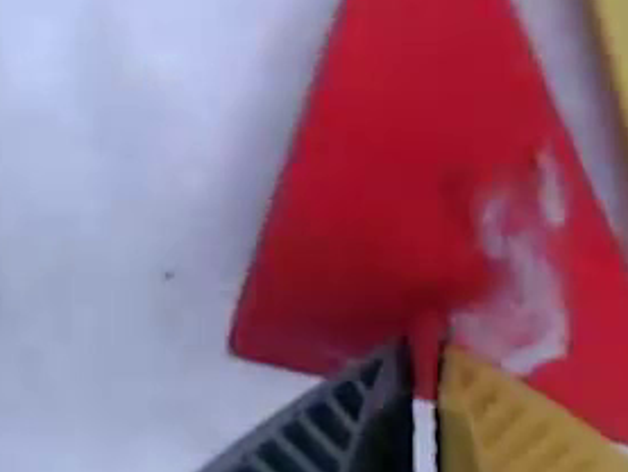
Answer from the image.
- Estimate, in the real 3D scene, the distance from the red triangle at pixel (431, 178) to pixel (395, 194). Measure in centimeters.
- It's about 0.5 cm.
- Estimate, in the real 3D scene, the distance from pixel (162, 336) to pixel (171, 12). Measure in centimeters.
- It's about 4.9 cm.
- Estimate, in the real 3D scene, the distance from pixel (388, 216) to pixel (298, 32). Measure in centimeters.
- It's about 2.4 cm.
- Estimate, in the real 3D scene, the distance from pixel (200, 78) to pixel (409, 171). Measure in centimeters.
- It's about 2.7 cm.
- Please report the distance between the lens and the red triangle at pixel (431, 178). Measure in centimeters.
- 12.1 cm.
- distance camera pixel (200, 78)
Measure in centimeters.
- About 12.4 cm.
